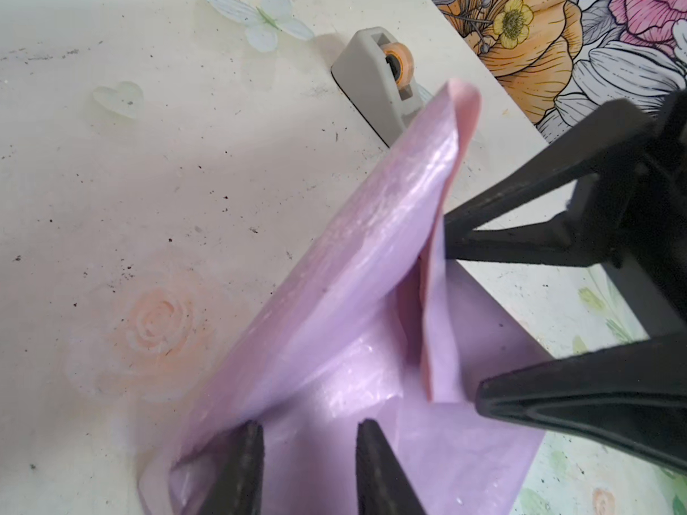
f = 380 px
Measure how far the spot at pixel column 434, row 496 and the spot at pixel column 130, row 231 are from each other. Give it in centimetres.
21.0 cm
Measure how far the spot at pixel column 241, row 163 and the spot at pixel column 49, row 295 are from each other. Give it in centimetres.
15.2 cm
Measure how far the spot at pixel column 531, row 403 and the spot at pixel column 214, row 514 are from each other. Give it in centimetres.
9.0 cm
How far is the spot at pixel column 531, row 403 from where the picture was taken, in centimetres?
Roughly 11.7 cm from the viewpoint.
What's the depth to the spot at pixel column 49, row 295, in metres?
The camera is 0.197 m from the spot at pixel column 49, row 295.
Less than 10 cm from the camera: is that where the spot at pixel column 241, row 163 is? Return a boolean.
False
